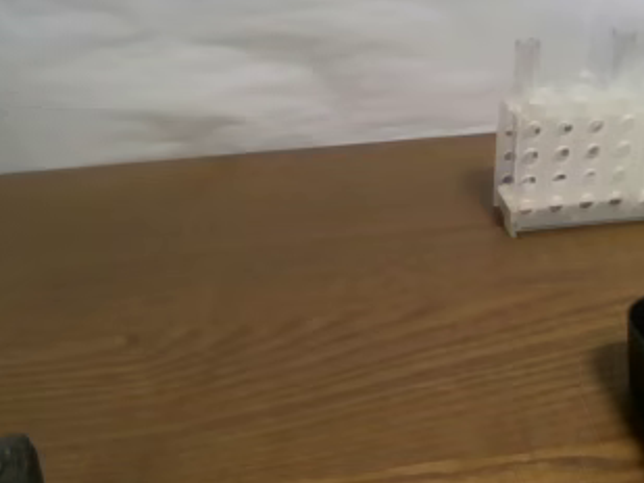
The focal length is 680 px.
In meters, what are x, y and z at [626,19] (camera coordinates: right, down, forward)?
(0.277, -0.201, 0.591)

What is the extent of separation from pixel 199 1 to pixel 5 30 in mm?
161

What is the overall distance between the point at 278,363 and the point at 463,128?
34.8 centimetres

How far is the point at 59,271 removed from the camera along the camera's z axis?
1.582ft

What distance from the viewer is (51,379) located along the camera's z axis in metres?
0.38

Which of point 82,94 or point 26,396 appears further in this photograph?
point 82,94

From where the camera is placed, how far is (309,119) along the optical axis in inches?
24.53

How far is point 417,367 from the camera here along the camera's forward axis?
1.211 ft

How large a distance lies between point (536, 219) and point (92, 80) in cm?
39.1

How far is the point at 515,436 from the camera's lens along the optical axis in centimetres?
32.2

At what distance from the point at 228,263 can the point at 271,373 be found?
4.78 inches

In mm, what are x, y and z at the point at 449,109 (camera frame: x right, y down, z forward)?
(120, -124, 625)

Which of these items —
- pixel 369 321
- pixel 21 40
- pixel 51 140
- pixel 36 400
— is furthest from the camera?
pixel 51 140

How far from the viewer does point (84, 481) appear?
320 mm

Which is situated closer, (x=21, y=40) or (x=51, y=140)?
(x=21, y=40)

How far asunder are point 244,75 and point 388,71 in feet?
0.42

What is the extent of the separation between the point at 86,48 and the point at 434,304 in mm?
373

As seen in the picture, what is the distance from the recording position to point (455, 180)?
558mm

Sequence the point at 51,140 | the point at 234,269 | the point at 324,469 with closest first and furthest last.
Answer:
1. the point at 324,469
2. the point at 234,269
3. the point at 51,140

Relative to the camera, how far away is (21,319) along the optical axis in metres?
0.44

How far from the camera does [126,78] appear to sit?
1.949 ft

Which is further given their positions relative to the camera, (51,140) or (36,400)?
(51,140)

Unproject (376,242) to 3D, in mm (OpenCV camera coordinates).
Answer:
(40, 1, 485)
